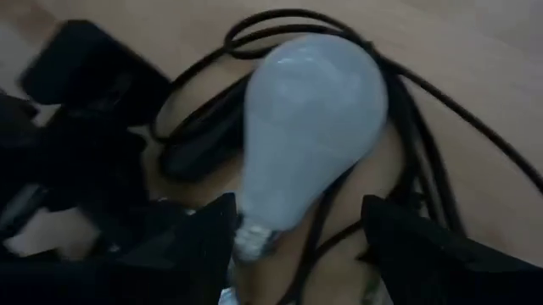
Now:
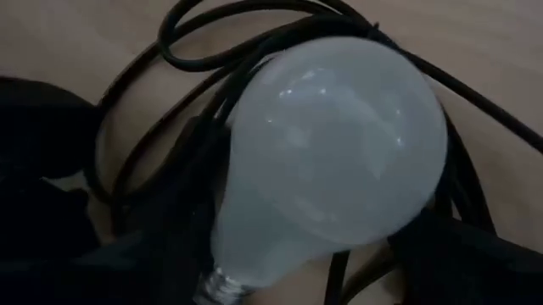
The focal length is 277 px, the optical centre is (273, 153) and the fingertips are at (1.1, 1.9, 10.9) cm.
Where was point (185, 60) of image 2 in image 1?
[239, 51]
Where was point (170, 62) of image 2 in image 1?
[230, 53]
